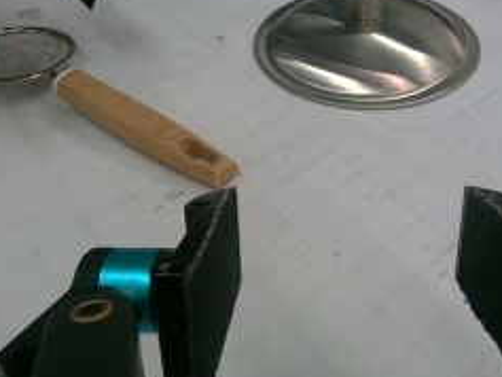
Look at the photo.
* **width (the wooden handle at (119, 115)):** 2 centimetres.
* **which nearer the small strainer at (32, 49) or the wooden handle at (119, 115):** The wooden handle.
